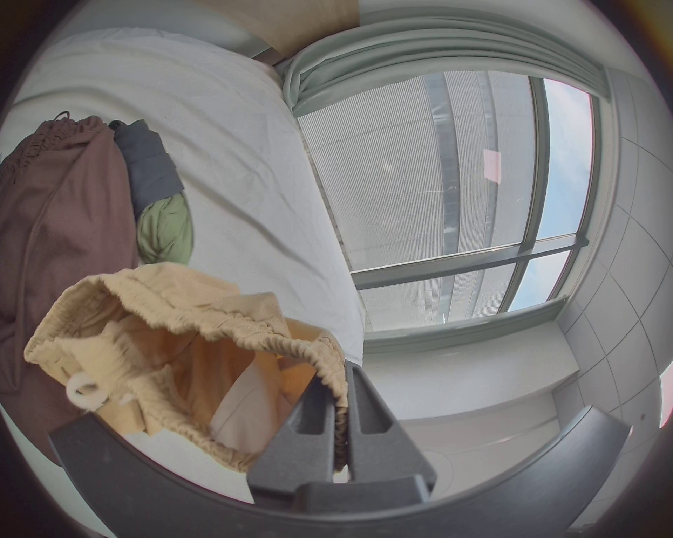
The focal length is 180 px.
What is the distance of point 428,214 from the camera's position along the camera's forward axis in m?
1.189

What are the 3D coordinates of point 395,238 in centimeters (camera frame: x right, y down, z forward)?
(45.3, -23.5, 133.9)

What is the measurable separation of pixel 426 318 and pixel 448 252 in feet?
2.418

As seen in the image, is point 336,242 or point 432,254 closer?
point 336,242

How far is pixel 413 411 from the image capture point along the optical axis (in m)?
1.518

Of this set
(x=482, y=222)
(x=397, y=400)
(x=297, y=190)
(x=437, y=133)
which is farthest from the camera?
(x=397, y=400)

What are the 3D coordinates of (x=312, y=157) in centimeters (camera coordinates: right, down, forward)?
(-14.6, -70.4, 102.7)

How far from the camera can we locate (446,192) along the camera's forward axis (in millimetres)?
1070

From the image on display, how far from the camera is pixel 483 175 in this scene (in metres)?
0.942

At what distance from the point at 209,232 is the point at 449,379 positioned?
2.368 meters

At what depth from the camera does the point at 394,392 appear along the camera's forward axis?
1713 millimetres

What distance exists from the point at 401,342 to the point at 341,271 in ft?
4.023

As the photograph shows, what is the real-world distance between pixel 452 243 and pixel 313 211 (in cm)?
113.9

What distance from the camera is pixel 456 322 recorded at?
1.678 m

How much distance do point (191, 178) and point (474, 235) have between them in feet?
5.483

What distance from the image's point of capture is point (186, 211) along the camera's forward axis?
243 mm

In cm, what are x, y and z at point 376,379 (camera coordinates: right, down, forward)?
(45.9, 126.8, 186.1)

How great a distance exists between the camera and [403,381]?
69.66 inches

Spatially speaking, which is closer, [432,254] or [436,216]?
[436,216]

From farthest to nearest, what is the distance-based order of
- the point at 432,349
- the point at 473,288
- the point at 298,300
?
the point at 432,349
the point at 473,288
the point at 298,300

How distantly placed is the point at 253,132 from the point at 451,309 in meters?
2.028

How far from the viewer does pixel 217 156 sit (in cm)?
33.3

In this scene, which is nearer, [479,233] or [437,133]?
[437,133]
